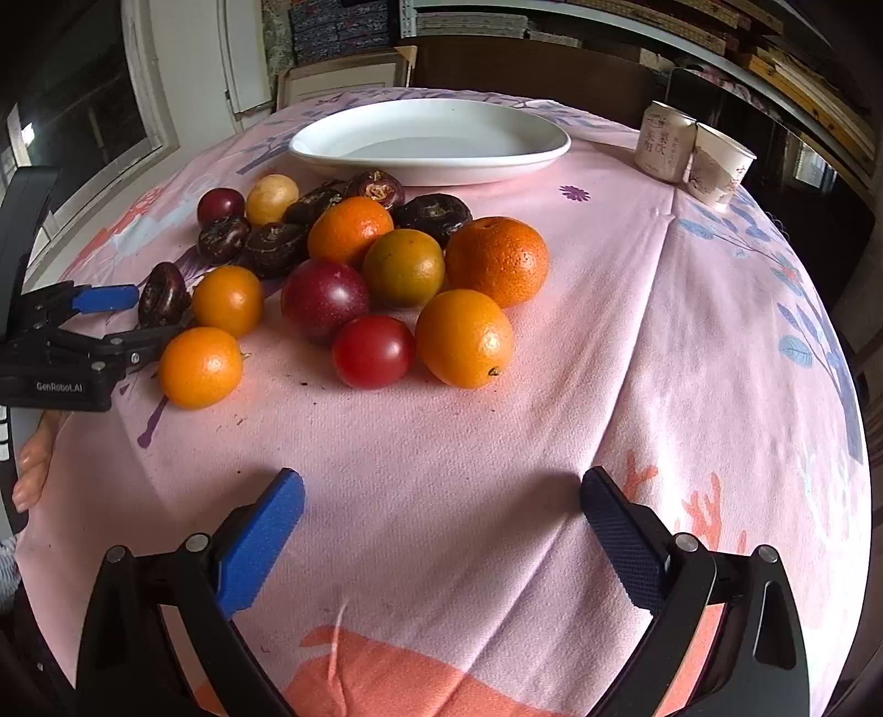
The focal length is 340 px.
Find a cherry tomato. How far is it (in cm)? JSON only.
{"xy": [372, 352], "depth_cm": 11.8}
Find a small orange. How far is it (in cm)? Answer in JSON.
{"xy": [200, 364], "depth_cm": 11.2}
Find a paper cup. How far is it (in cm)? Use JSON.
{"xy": [703, 182], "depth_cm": 23.3}
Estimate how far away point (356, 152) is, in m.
0.271
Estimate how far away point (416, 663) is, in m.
0.075
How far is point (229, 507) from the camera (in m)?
0.102
